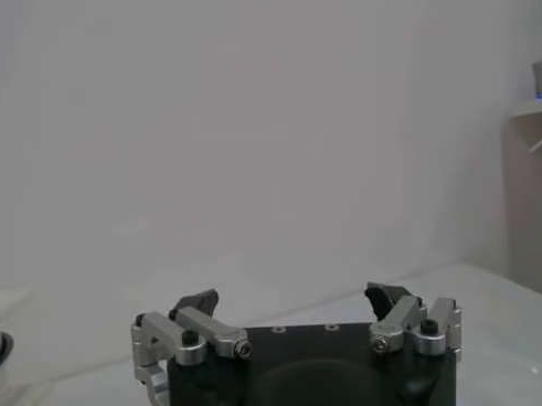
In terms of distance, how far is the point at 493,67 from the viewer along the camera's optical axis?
0.518 meters

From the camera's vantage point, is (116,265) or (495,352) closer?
(495,352)

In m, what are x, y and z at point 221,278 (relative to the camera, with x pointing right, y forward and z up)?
(-0.073, 0.535, -0.111)

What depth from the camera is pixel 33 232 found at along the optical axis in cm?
51.4

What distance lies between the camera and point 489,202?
0.550 metres

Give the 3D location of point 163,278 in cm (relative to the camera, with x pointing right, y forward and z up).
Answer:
(-15.6, 52.8, -11.0)

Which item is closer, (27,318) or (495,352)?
(495,352)

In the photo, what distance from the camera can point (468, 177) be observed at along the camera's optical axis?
0.542 m

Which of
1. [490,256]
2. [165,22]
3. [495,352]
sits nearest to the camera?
[495,352]

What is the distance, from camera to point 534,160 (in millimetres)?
541

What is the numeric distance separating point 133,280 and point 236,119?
275 millimetres

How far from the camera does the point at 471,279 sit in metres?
0.489

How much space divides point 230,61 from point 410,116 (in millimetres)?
264

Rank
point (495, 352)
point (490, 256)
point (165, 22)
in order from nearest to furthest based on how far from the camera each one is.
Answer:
1. point (495, 352)
2. point (165, 22)
3. point (490, 256)

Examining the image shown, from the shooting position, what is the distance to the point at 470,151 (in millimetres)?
535

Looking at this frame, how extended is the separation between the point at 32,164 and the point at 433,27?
0.582 meters

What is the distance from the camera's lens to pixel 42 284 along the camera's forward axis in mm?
517

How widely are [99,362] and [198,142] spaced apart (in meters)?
0.360

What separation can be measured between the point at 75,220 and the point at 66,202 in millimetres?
27

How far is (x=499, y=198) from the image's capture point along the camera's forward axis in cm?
55.0

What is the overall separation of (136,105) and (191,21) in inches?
5.17

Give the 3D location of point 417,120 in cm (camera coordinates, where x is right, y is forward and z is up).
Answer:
(21.1, 52.2, 11.8)
